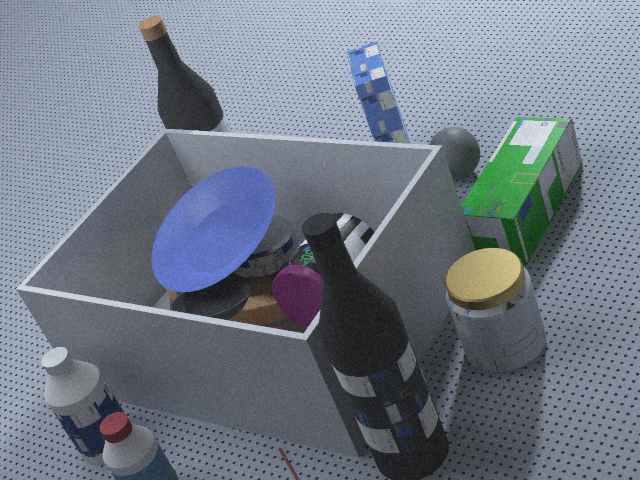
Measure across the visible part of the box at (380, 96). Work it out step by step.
Actual size ≈ 4.1 cm
Endpoints: (361, 103), (393, 92)
Size in the image = √((393 - 361)² + (103 - 92)²) = 34 px
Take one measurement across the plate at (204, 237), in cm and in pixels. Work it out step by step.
Actual size ≈ 17.2 cm
Endpoints: (160, 282), (266, 176)
Size in the image = √((266 - 160)² + (282 - 176)²) = 150 px
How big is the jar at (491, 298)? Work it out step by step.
Actual size ≈ 12.6 cm
Endpoints: (476, 251), (514, 368)
Size in the image = √((514 - 476)² + (368 - 251)²) = 123 px
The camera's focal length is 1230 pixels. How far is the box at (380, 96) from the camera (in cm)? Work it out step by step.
Distance = focal length · actual size / size in the image = 1230 · 4.1 / 34 = 148.3 cm
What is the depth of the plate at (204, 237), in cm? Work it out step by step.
Distance = focal length · actual size / size in the image = 1230 · 17.2 / 150 = 141.0 cm
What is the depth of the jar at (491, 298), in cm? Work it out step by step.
Distance = focal length · actual size / size in the image = 1230 · 12.6 / 123 = 126.0 cm
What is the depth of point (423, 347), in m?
1.34
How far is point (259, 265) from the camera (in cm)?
140.9
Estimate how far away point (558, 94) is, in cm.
164.4
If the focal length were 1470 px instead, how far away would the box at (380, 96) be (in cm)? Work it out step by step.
Distance = focal length · actual size / size in the image = 1470 · 4.1 / 34 = 177.3 cm
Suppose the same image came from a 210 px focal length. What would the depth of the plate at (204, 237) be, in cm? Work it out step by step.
Distance = focal length · actual size / size in the image = 210 · 17.2 / 150 = 24.1 cm
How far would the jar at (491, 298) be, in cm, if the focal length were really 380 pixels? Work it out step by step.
Distance = focal length · actual size / size in the image = 380 · 12.6 / 123 = 38.9 cm
